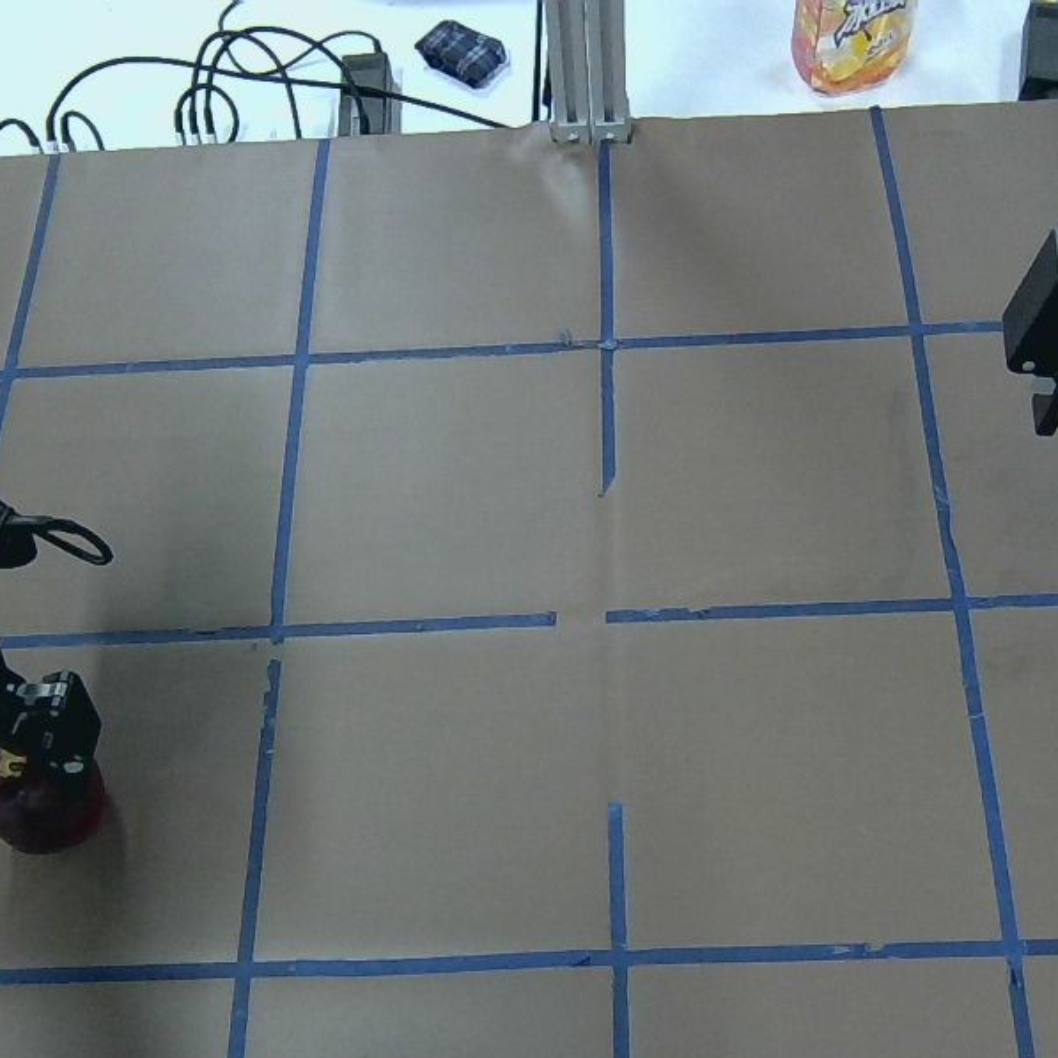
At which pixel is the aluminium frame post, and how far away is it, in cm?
(589, 100), 102.7 cm
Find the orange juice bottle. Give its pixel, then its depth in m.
(839, 46), 1.143 m
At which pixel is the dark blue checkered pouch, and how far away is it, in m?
(466, 55), 1.206 m
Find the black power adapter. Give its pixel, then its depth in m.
(1050, 32), 1.161 m
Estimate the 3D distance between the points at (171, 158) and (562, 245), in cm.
36.7
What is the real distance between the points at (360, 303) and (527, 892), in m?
0.51
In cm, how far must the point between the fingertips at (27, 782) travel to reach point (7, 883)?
8.4
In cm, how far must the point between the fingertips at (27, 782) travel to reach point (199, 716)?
12.2
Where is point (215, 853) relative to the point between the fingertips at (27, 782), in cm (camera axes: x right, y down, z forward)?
11.0, 5.2, 3.7
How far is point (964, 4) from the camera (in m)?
1.22
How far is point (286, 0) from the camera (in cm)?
128.6
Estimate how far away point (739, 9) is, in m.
1.23
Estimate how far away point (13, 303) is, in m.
1.04
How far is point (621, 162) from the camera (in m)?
1.05
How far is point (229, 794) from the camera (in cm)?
84.3
